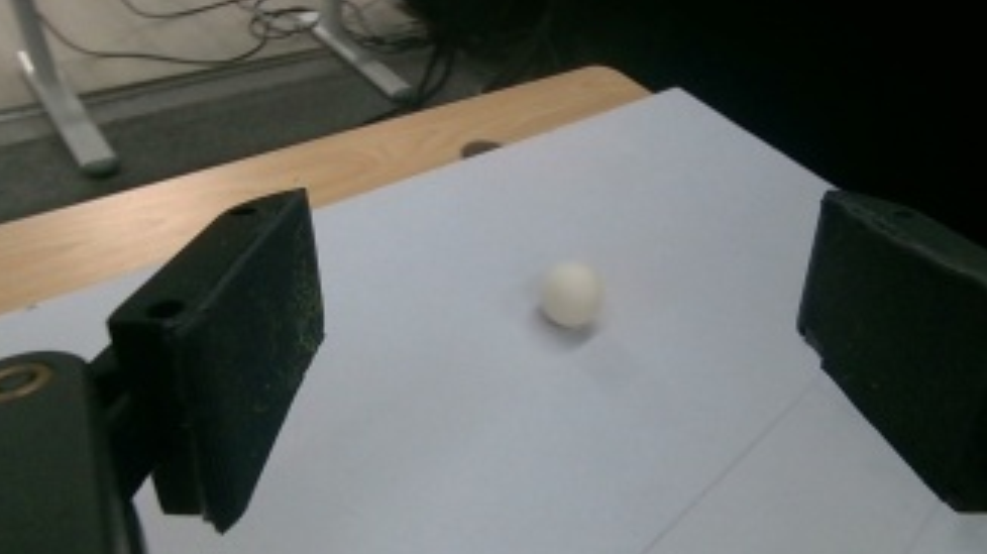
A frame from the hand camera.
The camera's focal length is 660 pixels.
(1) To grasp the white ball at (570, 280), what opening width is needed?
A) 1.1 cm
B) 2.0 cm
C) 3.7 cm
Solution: C)
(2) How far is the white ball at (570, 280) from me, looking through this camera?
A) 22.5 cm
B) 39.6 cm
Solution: B)
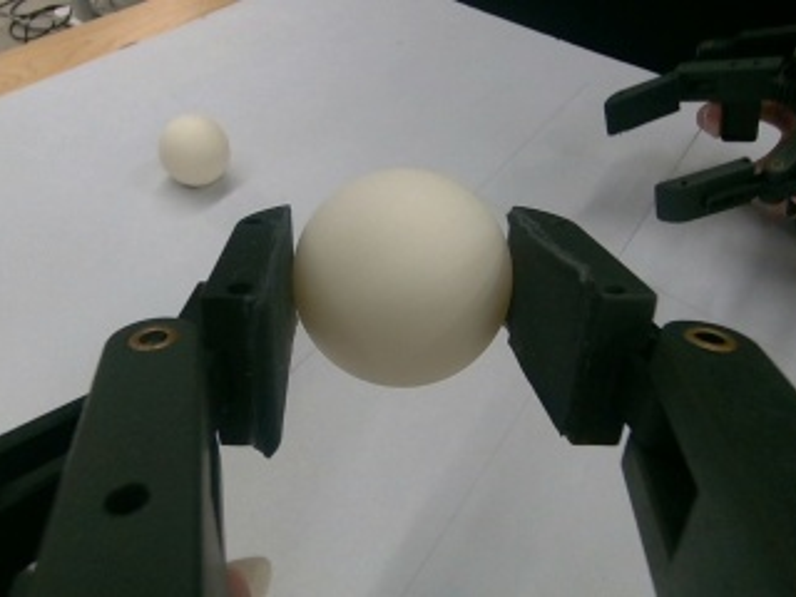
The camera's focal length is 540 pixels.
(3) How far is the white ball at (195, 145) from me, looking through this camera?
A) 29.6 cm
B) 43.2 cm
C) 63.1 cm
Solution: A)
